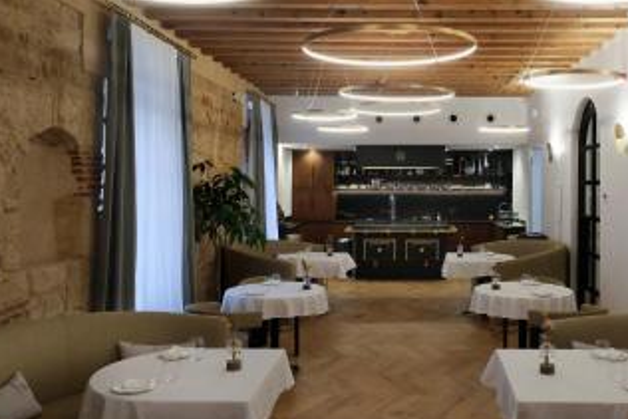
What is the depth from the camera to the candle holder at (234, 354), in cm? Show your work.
Edge pixels: (234, 336), (234, 372)
Actual span across the view ≈ 19.3 cm
Apparent span = 372 − 336 = 36 px
Focal length ≈ 720 px
Depth = focal length × actual span / apparent span = 720 × 19.3 / 36 = 386.0 cm
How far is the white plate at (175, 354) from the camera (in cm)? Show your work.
Edge pixels: (159, 356), (190, 356)
Actual span across the view ≈ 18.3 cm
Apparent span = 190 − 159 = 31 px
Depth = focal length × actual span / apparent span = 720 × 18.3 / 31 = 425.0 cm
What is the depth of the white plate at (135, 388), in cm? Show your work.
Edge pixels: (111, 387), (154, 387)
Actual span across the view ≈ 21.2 cm
Apparent span = 154 − 111 = 43 px
Depth = focal length × actual span / apparent span = 720 × 21.2 / 43 = 355.0 cm
